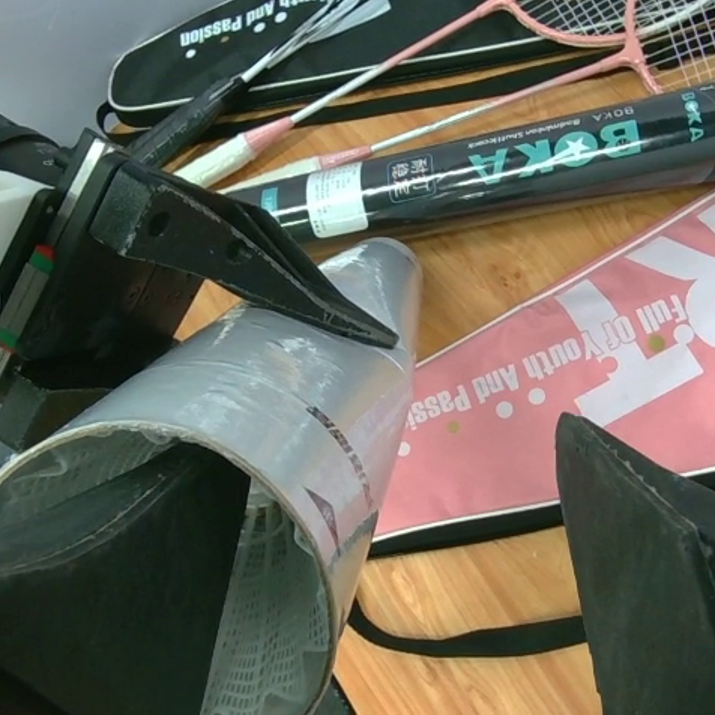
Trimming one side off the image so that the black strap at (530, 639) is cut out, which side goes, the right or left?
right
Which way, right or left, should you tell someone standing in front of the camera and facing it to turn so the black strap at (530, 639) is straight ahead?
left
